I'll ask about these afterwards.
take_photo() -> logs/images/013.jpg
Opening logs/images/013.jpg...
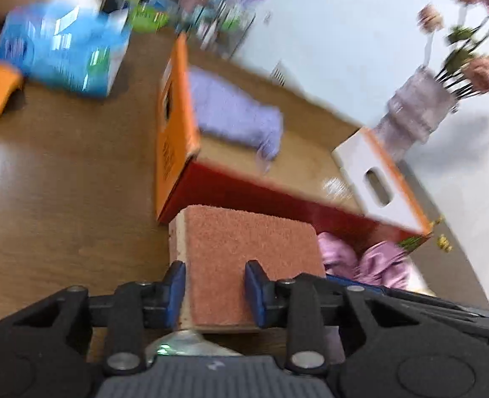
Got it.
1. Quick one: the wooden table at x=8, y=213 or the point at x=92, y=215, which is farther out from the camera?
The point at x=92, y=215.
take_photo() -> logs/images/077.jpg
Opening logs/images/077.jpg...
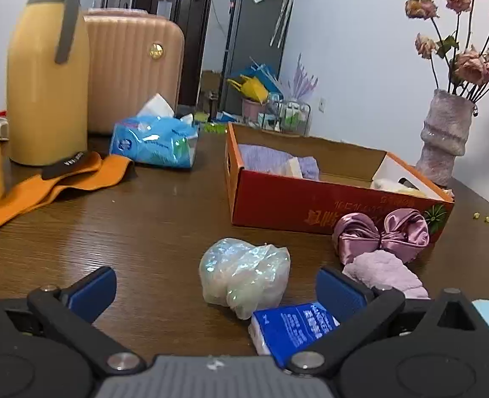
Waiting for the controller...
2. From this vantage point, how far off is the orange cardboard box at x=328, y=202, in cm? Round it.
36 centimeters.
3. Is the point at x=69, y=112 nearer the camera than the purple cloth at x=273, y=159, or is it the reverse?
The point at x=69, y=112.
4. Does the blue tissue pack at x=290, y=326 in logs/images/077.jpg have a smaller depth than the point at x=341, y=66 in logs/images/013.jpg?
Yes.
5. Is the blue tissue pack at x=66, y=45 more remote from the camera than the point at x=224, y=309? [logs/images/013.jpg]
Yes.
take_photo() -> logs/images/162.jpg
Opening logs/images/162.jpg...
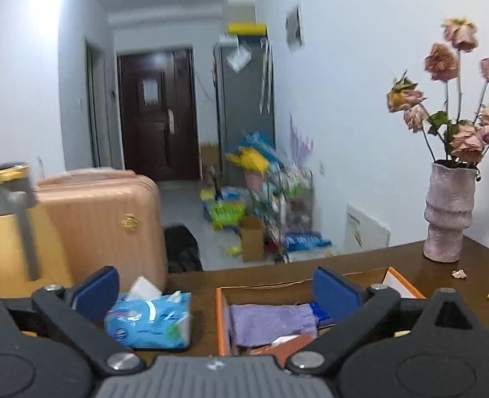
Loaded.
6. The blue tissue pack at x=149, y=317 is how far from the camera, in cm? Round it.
45 centimeters.
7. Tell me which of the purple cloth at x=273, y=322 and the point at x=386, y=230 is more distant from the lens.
The point at x=386, y=230.
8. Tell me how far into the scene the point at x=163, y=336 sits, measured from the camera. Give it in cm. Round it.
44 centimeters.
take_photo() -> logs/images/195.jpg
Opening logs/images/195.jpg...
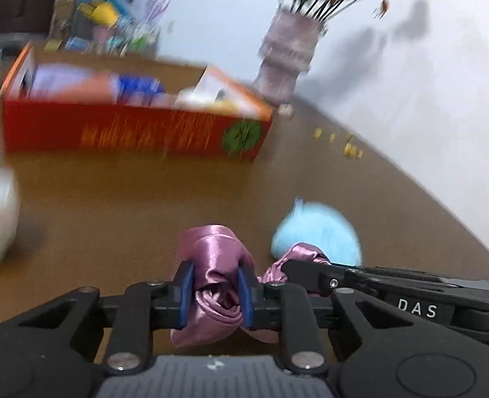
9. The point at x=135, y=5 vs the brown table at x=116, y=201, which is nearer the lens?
The brown table at x=116, y=201.
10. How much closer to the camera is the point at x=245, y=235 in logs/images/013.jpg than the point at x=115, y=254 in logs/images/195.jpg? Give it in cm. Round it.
4 centimeters.
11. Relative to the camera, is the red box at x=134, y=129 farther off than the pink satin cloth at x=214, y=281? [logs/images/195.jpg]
Yes.
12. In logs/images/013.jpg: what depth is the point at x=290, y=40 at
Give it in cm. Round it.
147 centimeters.
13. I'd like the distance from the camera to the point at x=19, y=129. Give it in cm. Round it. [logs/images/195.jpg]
25 centimeters.
